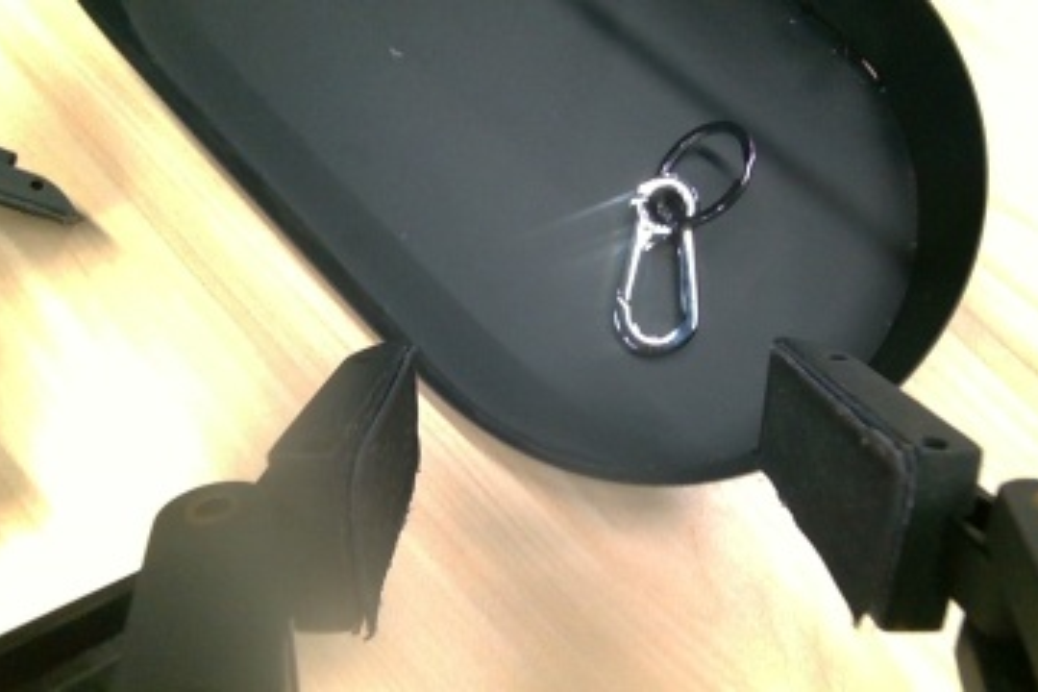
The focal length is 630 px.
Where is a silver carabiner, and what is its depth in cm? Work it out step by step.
Pixel: (653, 232)
Opposite edges: (655, 180), (655, 353)
Apparent size = 353 - 180 = 173 px
True size ≈ 5.0 cm
Depth = focal length × true size / apparent size = 630 × 5.0 / 173 = 18.2 cm
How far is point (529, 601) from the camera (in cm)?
16.8
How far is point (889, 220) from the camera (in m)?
0.172
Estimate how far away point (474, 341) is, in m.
0.179
